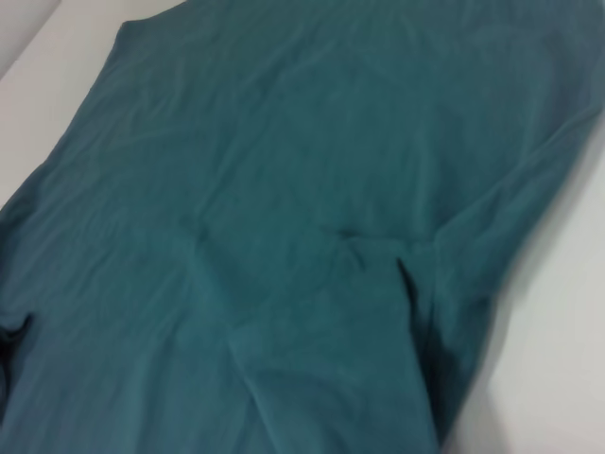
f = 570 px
Along the optical axis, the surface at (462, 158) lies beyond the surface at (476, 406) by 7.8 cm.
Along the optical axis, the surface at (347, 242) lies beyond the surface at (365, 440) by 7.7 cm.
Along the optical axis, the shirt @ (285, 188) lies beyond the surface at (159, 435) by 7.5 cm.
Along the optical axis, the surface at (403, 55) lies beyond the surface at (201, 306) by 5.6 cm.
